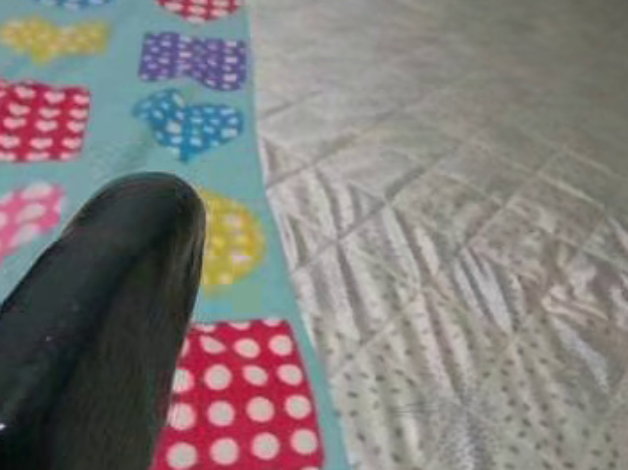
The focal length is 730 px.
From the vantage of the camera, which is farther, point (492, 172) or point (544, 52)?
point (544, 52)

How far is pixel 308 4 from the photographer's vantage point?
1.156m

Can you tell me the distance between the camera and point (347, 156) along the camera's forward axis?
83.6cm

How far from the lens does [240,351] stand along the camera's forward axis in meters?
0.584

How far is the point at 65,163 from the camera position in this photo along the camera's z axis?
2.333ft

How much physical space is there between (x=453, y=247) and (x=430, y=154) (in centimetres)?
17.0

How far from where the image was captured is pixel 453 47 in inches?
45.16

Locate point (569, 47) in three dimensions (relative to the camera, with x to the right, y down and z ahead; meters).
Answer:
(0.465, -0.343, 1.263)

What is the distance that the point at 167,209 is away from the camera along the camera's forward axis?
0.092m

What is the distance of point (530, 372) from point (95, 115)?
20.06 inches

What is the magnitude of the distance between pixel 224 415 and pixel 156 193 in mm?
461

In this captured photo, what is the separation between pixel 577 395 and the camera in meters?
0.618

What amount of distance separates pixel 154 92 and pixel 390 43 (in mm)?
420

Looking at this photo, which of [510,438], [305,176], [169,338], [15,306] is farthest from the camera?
[305,176]

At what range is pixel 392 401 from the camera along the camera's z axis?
580 millimetres

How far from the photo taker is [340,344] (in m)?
0.615

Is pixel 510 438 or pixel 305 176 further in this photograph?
pixel 305 176

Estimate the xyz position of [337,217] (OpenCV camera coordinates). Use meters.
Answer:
(0.024, -0.020, 0.744)

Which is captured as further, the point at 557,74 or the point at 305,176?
the point at 557,74

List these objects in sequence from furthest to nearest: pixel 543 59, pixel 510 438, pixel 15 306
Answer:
pixel 543 59 → pixel 510 438 → pixel 15 306

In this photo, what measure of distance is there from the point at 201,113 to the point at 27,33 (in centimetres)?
24.5

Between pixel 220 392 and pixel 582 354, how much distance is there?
0.331 metres

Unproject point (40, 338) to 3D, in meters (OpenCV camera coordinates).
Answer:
(-0.024, 0.009, 0.068)
